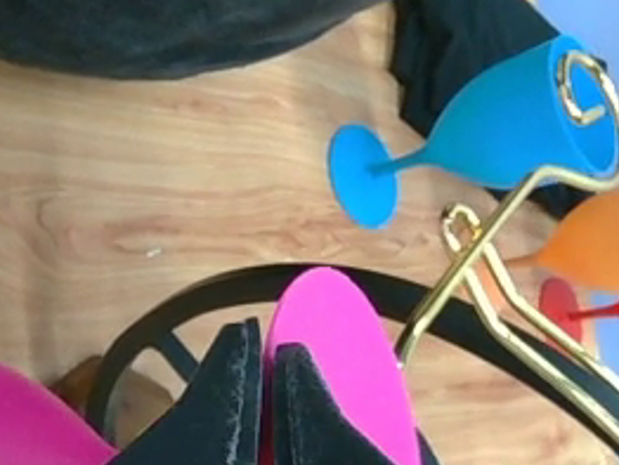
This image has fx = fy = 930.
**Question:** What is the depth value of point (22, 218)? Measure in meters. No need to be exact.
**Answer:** 0.44 meters

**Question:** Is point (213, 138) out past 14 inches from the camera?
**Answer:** Yes

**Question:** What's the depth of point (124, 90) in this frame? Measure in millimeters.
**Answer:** 503 millimeters

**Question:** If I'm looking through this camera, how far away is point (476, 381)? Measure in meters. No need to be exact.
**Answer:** 0.71 meters

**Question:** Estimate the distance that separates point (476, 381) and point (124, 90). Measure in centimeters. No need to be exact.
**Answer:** 36 centimeters

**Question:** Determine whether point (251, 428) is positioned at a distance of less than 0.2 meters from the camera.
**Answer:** Yes

